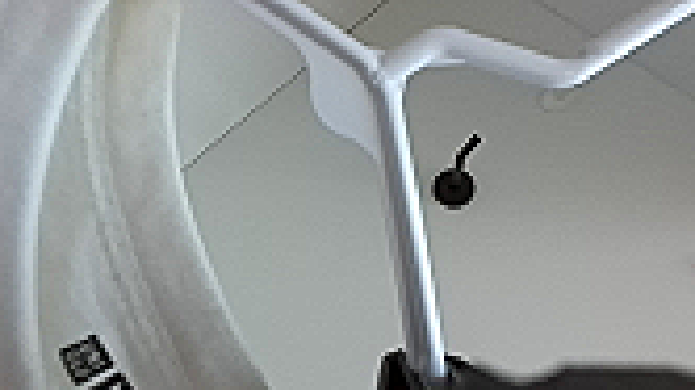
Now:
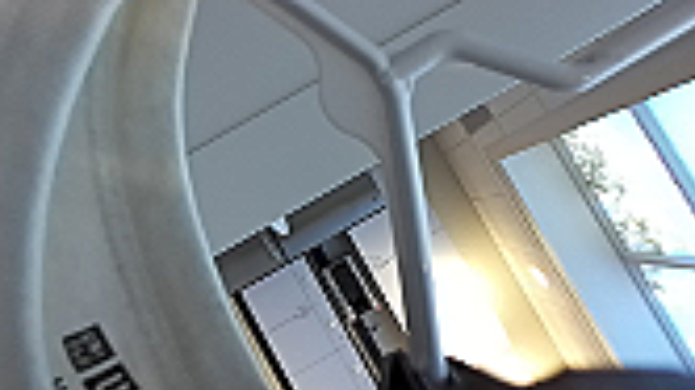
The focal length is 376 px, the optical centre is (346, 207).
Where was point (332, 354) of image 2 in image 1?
out of view
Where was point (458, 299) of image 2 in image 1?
out of view
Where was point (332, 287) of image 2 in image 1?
out of view
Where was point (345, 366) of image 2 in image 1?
out of view
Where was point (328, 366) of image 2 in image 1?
out of view
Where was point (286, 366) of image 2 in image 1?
out of view
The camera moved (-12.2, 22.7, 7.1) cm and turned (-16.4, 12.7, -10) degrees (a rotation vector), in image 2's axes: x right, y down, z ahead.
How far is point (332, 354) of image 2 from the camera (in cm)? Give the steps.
Same point in image 1: out of view, so can't triangulate
Estimated depth ≈ 337.8 cm
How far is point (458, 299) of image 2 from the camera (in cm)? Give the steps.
Same point in image 1: out of view, so can't triangulate
Estimated depth ≈ 343.4 cm
